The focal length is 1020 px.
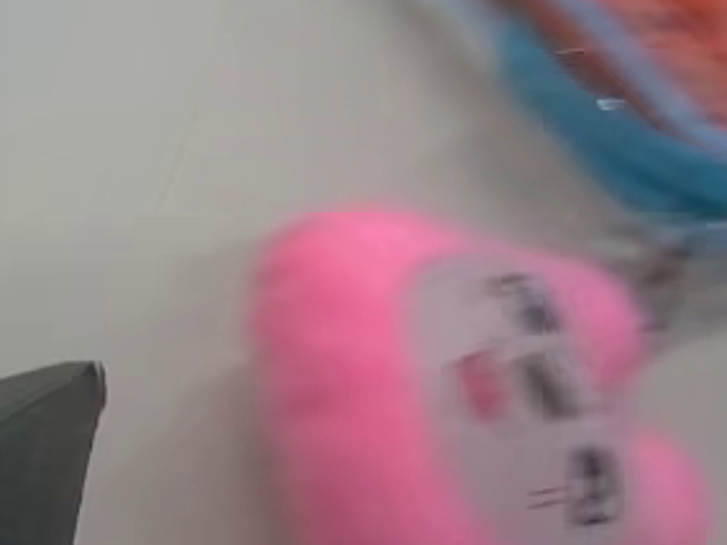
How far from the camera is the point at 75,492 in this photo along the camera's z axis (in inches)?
3.67

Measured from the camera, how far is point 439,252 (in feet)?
0.601

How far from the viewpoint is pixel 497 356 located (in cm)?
16.9

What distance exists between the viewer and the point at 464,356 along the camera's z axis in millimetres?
168

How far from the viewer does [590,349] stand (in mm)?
180

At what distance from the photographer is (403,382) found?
0.164 metres

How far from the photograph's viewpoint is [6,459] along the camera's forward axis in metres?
0.077

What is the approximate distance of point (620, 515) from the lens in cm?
16.2

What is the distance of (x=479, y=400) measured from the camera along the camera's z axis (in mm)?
163
